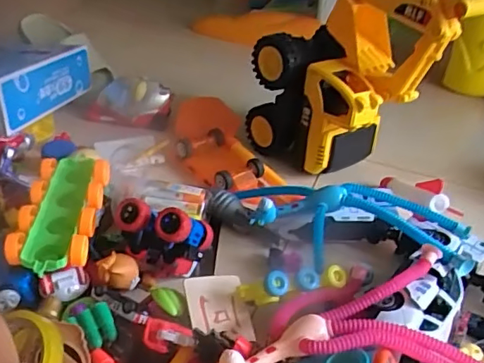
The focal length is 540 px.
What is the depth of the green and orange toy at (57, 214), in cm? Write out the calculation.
Endpoints: (87, 151), (36, 275)
Physical span ≈ 15.7 cm
Span in the image = √((87 - 36)² + (275 - 151)²) = 134 px
Depth = focal length × physical span / span in the image = 540 × 15.7 / 134 = 63.3 cm
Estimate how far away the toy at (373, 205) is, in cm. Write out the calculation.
Endpoints: (232, 193), (471, 266)
Physical span ≈ 31.8 cm
Span in the image = √((471 - 232)² + (266 - 193)²) = 250 px
Depth = focal length × physical span / span in the image = 540 × 31.8 / 250 = 68.7 cm
